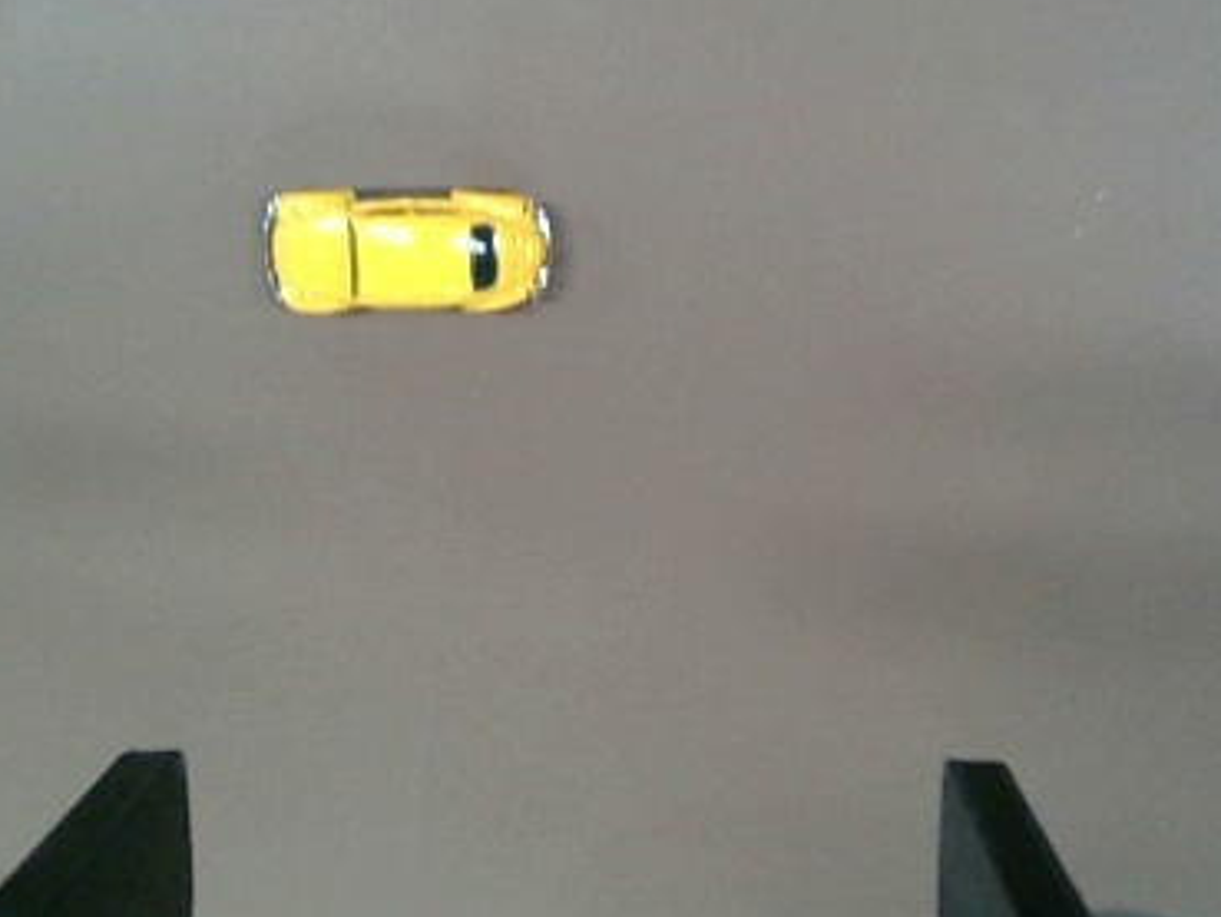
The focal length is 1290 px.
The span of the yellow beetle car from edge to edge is 0.05 m.
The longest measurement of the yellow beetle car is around 0.11 m.
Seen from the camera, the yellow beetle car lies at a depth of 0.48 m.
